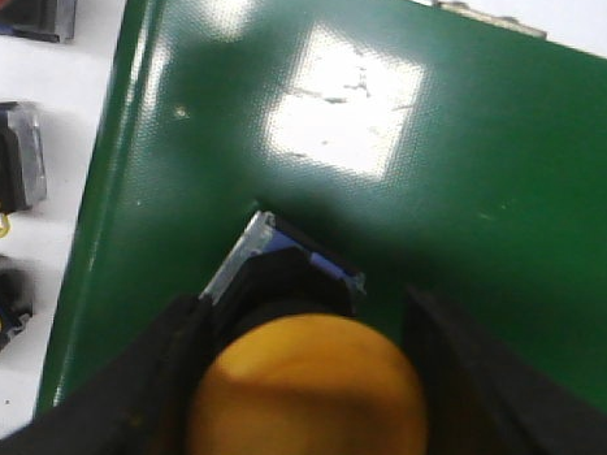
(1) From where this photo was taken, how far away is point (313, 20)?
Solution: 6.5 inches.
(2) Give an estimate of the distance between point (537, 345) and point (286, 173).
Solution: 3.6 inches.
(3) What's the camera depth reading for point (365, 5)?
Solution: 6.5 inches.
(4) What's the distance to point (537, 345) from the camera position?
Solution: 7.5 inches.
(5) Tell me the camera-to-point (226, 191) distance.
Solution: 6.8 inches.
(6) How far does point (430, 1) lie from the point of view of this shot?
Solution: 6.5 inches.
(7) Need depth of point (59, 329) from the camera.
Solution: 7.1 inches.
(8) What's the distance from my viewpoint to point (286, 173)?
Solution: 6.8 inches.
